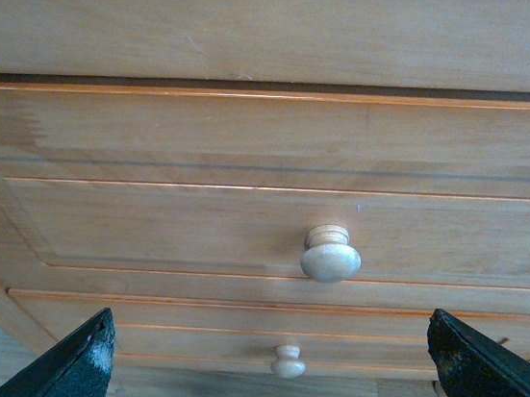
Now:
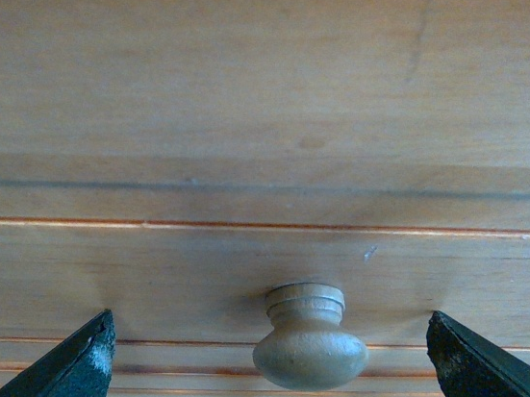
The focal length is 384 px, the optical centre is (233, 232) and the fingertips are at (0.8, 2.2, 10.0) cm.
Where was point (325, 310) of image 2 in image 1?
[338, 237]
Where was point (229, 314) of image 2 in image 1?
[287, 246]
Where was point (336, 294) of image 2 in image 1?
[344, 231]
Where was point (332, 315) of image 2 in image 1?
[342, 240]
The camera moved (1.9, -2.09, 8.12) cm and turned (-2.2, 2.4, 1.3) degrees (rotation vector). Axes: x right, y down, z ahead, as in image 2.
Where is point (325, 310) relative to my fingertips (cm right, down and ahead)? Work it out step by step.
Same point in image 1: (338, 237)
Lens distortion: small
With the camera's turn undone = (338, 237) rotated by (2.2, -2.4, -1.3) degrees = (321, 220)
Disparity in y = 220 - 310 = -90 px
Pixels from centre = 220 - 232 = -12 px
Depth = (focal length * move down - pixels from centre * move ahead) / disparity = (384 * (-2.09) - (-12) * 8.12) / (-90) = (-802.56 - (-97.44)) / (-90) = -705.12 / (-90) = 7.8 cm
Right of the camera = (x - centre x) * depth / focal length = (325 - 233) * 7.8 / 384 = 1.9 cm
Down from the camera = (y - centre y) * depth / focal length = (310 - 232) * 7.8 / 384 = 1.6 cm
From the fingertips = (right, down, depth) - fingertips = (1.9, 1.6, 7.8) - (0.8, 2.2, 10.0) = (1.1, -0.6, -2.2) cm
Between the fingers? maybe
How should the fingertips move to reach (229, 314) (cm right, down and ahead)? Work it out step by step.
Same point in image 1: (287, 246)
Lens distortion: small
With the camera's turn undone = (287, 246) rotated by (2.2, -2.4, -1.3) degrees = (271, 230)
Disparity in y = 230 - 314 = -84 px
Pixels from centre = 230 - 232 = -2 px
Depth = (focal length * move down - pixels from centre * move ahead) / disparity = (384 * (-2.09) - (-2) * 8.12) / (-84) = (-802.56 - (-16.24)) / (-84) = -786.32 / (-84) = 9.4 cm
Right of the camera = (x - centre x) * depth / focal length = (229 - 233) * 9.4 / 384 = -0.1 cm
Down from the camera = (y - centre y) * depth / focal length = (314 - 232) * 9.4 / 384 = 2.0 cm
From the fingertips = (right, down, depth) - fingertips = (-0.1, 2.0, 9.4) - (0.8, 2.2, 10.0) = (-0.9, -0.2, -0.6) cm
Between the fingers? yes
